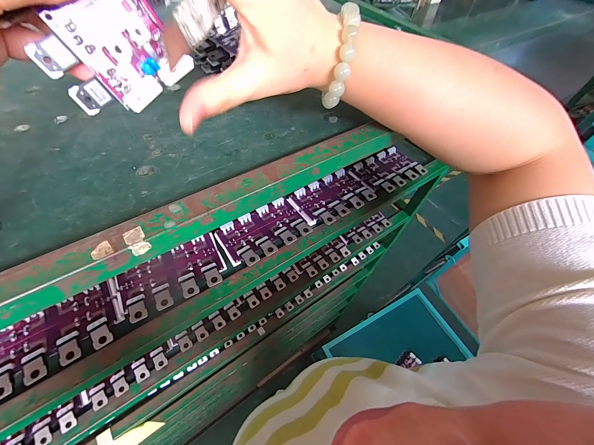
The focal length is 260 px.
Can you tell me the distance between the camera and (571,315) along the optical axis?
17.2 centimetres

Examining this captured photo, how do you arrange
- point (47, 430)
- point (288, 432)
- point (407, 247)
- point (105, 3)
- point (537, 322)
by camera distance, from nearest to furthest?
point (105, 3)
point (537, 322)
point (288, 432)
point (47, 430)
point (407, 247)

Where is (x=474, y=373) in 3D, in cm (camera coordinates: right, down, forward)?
(14.0, 11.9, 20.7)

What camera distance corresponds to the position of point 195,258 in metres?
0.293

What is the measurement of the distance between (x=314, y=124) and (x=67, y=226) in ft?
0.658

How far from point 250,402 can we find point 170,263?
4.030ft

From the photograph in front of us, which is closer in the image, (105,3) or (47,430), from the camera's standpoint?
(105,3)

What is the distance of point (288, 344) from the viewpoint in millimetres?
971

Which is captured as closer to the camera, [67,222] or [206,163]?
[67,222]

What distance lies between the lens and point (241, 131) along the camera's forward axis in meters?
0.229

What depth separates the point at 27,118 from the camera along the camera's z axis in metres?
0.222

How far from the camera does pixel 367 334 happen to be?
1.082 meters

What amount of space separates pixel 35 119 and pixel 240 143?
0.177 meters

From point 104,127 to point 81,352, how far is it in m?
0.198

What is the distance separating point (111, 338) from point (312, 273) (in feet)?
0.925

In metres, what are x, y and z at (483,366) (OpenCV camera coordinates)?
(0.145, 0.112, 0.204)

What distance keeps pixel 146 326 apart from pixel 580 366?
329mm

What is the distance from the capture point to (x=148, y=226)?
0.509 ft

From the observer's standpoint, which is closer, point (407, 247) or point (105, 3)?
point (105, 3)

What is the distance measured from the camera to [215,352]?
1.617ft

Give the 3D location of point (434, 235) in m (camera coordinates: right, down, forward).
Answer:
(0.964, 0.091, 1.838)

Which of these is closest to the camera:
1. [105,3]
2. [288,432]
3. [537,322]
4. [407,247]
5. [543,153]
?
[105,3]

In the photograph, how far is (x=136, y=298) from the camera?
25.8cm
